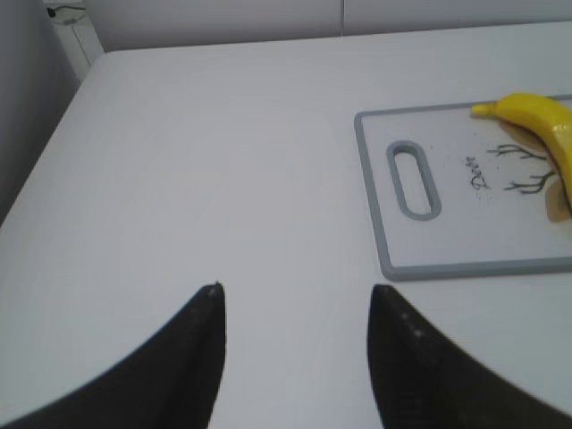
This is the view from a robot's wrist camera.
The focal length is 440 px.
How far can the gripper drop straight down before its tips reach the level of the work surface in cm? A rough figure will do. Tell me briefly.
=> The tips are 23 cm up.
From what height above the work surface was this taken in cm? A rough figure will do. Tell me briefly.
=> The camera is at 34 cm.
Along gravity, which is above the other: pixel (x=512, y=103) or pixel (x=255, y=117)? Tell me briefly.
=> It's pixel (x=512, y=103).
